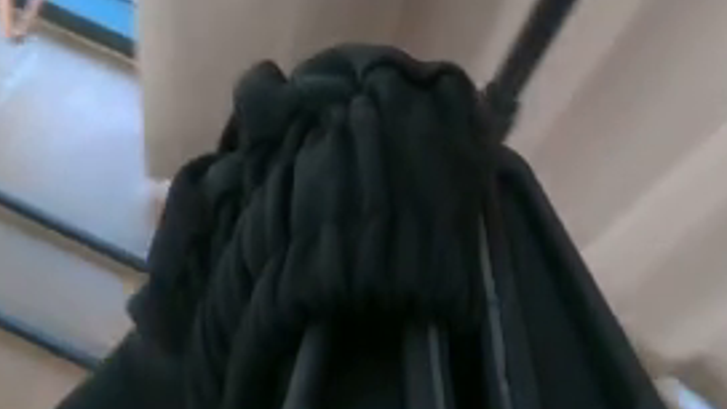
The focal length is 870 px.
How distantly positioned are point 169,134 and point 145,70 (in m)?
0.160

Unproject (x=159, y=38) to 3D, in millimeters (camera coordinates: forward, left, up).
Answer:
(1057, 248, 201)

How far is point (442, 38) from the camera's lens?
92.0 centimetres

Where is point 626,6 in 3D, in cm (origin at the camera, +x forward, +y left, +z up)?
(83.2, -25.4, 19.0)

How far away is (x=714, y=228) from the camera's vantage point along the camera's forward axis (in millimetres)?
1019

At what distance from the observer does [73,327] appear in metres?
1.292

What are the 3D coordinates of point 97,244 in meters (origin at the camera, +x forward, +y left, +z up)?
(1.340, 0.408, -0.062)

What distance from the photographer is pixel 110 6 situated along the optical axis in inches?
58.32

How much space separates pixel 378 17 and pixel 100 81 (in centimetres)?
69.2

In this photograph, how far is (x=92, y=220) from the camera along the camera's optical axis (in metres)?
1.370

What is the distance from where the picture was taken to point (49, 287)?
1312 mm

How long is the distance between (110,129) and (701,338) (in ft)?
3.176

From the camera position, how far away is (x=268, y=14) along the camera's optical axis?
3.295ft

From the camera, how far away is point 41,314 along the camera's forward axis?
4.245 feet

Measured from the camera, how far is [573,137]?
101.9cm
